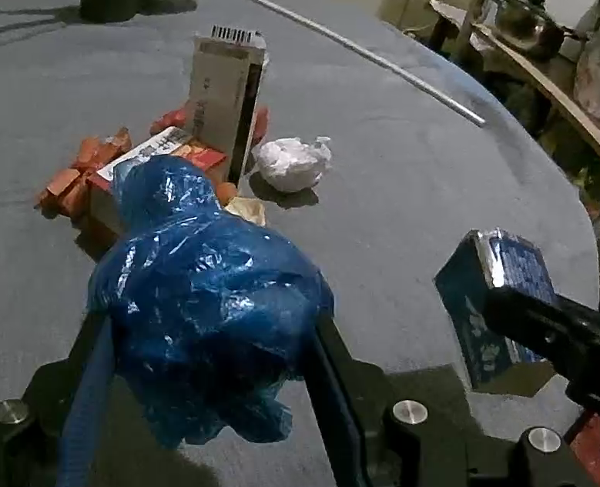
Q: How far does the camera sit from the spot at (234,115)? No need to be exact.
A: approx. 29 centimetres
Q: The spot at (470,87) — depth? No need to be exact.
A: approx. 62 centimetres
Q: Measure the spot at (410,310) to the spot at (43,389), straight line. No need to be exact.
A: approx. 27 centimetres
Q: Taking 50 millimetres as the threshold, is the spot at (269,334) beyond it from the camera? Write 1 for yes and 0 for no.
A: 1
